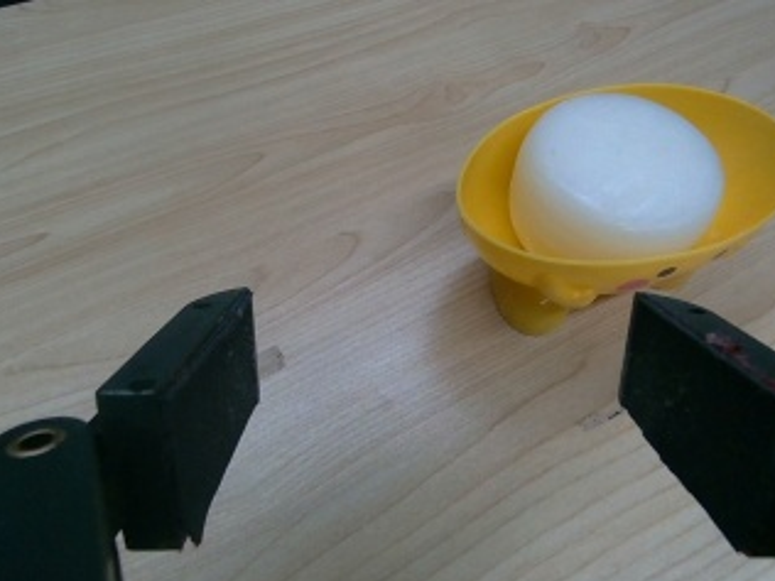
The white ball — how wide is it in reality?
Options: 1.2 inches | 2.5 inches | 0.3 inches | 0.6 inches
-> 2.5 inches
